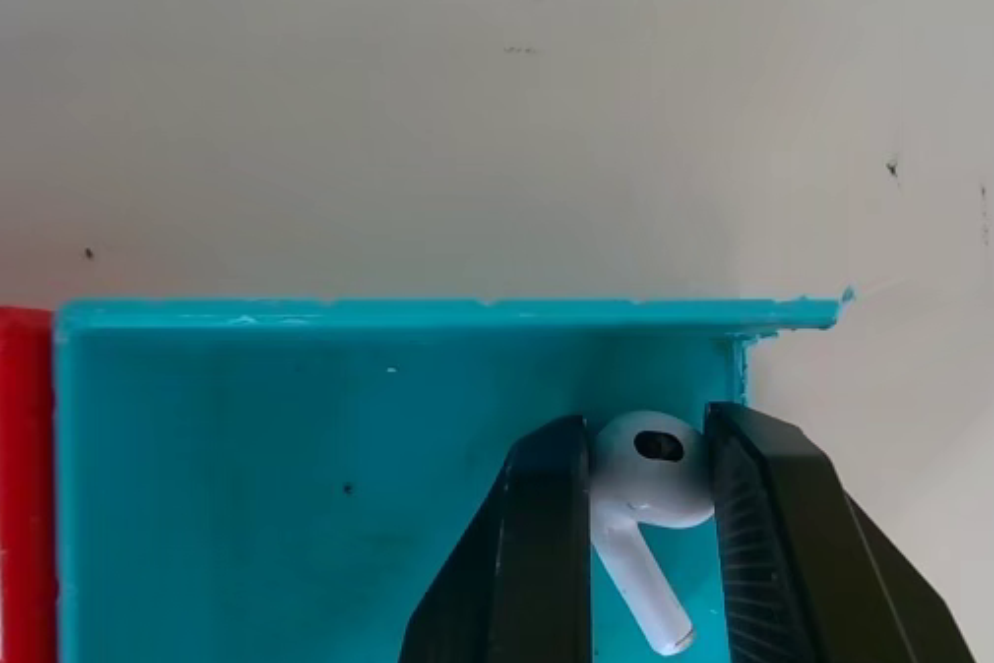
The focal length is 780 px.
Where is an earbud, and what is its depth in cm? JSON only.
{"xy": [650, 475], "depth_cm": 9.8}
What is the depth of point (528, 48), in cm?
11.7
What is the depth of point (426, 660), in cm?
6.3
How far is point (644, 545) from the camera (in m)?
0.104
